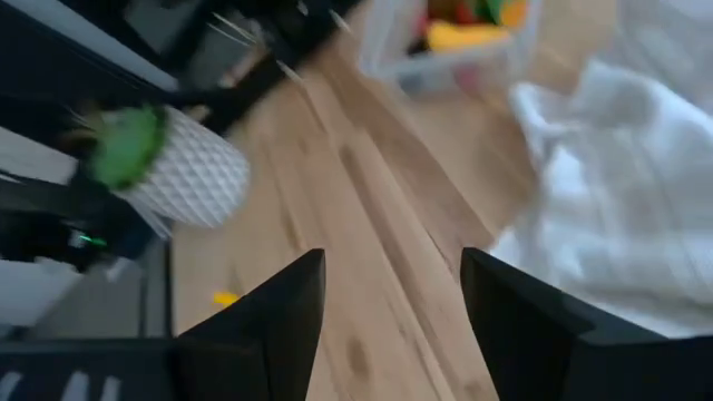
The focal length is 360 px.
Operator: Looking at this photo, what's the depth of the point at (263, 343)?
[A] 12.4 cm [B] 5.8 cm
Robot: B
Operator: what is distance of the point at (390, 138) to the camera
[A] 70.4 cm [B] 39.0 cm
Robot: B
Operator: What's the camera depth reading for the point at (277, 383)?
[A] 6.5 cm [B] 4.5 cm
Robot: A
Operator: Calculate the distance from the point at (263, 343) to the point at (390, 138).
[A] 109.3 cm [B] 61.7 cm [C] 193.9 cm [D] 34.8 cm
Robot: D
